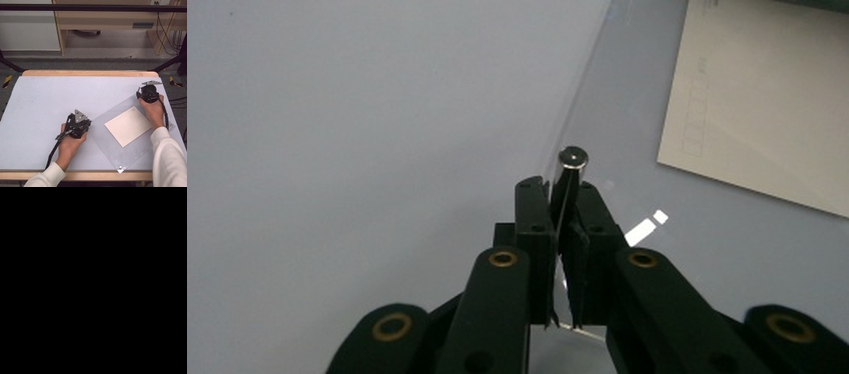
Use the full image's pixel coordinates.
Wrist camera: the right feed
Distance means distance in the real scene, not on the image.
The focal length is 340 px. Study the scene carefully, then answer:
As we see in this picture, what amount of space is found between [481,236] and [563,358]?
5.3 cm

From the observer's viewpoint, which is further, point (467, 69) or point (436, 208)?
point (467, 69)

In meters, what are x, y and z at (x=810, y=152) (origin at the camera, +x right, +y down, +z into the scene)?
(0.140, -0.017, 0.161)

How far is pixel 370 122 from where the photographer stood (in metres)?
0.171

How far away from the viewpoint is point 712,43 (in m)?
0.213

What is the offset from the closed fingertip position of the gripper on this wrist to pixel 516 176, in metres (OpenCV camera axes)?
(-0.011, -0.012, 0.038)

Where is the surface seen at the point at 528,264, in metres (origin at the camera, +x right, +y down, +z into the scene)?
(0.002, 0.016, 0.071)

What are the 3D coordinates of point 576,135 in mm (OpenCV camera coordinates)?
(29, -26, 167)

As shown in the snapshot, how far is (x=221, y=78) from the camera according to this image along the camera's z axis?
18.9 centimetres

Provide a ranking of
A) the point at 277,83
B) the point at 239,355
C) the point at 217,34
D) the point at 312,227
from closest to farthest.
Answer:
the point at 239,355 → the point at 312,227 → the point at 277,83 → the point at 217,34

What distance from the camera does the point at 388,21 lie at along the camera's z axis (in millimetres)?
226

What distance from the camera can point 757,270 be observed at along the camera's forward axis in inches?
5.01

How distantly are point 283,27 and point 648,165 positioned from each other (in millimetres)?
243

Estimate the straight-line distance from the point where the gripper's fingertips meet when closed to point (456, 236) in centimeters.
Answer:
4.2

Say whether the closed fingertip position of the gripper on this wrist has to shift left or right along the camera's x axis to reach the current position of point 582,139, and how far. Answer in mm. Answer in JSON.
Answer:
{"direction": "right", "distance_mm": 22}

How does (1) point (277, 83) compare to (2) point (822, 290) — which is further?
(1) point (277, 83)

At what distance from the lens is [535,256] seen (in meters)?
0.079

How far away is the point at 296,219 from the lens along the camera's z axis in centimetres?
13.8

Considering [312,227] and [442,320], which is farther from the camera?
[312,227]

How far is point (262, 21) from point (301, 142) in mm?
126

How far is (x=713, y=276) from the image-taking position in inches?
4.96

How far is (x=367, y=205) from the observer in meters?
0.142

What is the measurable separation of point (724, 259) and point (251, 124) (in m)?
0.225

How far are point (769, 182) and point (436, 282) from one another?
14.9cm

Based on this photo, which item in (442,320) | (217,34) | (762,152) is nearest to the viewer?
(442,320)

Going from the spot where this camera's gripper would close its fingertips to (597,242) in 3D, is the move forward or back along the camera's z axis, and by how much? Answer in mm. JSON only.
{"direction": "back", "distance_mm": 37}

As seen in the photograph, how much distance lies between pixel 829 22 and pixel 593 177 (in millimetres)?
219
